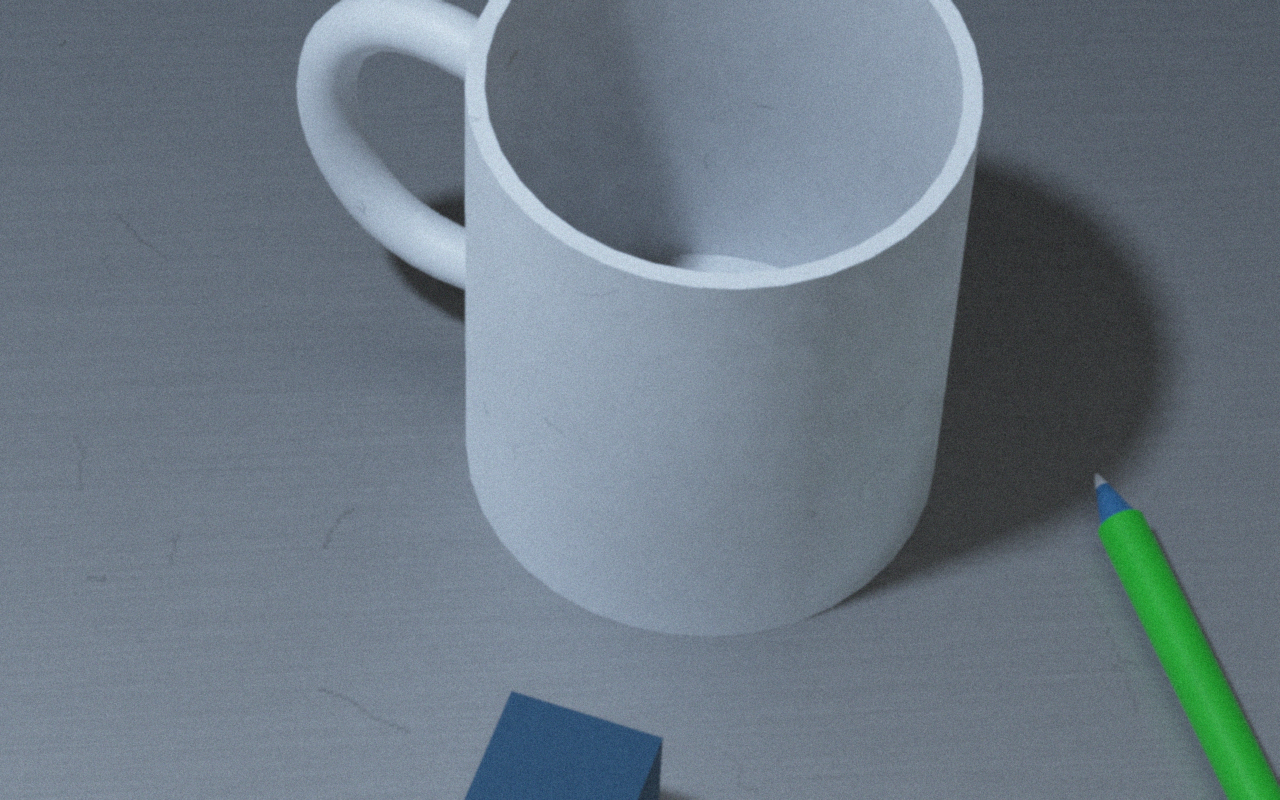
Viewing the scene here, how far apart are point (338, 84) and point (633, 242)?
7.1cm

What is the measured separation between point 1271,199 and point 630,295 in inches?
6.82

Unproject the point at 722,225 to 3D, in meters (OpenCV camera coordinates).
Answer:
(0.014, -0.030, 0.821)

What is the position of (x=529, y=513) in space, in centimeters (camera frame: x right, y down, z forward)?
(-1.8, 1.9, 77.8)

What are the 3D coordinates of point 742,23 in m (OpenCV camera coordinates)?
(0.017, -0.062, 0.777)

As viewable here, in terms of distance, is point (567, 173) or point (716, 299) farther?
point (567, 173)

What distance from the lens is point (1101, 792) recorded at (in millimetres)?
769

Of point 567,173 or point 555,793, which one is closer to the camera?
point 555,793

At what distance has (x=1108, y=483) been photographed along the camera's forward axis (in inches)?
31.49

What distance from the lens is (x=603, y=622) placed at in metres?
0.786

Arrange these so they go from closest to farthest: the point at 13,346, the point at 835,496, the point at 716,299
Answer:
1. the point at 716,299
2. the point at 835,496
3. the point at 13,346

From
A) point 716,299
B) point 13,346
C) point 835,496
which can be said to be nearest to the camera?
point 716,299

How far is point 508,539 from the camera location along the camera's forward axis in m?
0.792

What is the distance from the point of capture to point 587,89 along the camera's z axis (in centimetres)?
78.1

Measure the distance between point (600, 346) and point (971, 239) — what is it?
0.419ft

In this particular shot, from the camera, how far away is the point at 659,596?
777 mm

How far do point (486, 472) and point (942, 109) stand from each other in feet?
0.328

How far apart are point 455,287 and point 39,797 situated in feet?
0.405

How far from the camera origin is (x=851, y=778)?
77.0 cm

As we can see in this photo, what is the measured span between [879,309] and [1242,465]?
109 mm

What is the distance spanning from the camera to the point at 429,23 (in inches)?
29.67

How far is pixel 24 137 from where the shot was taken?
2.769 feet
